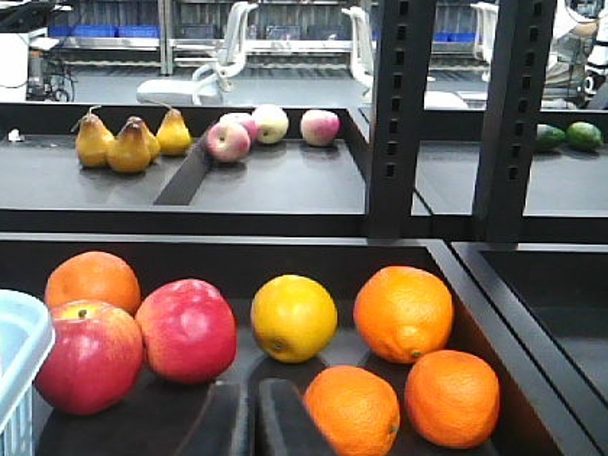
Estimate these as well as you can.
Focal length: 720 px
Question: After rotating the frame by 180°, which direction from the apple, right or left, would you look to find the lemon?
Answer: left

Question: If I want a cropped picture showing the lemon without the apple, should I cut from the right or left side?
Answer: left

